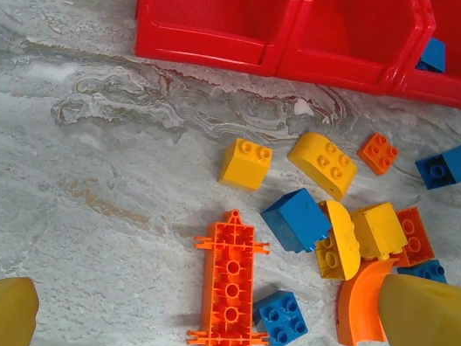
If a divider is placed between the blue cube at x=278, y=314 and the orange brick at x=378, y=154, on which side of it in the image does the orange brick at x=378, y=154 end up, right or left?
Right

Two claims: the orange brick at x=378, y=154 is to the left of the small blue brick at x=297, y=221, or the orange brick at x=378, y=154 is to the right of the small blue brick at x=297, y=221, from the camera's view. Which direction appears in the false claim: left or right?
Left

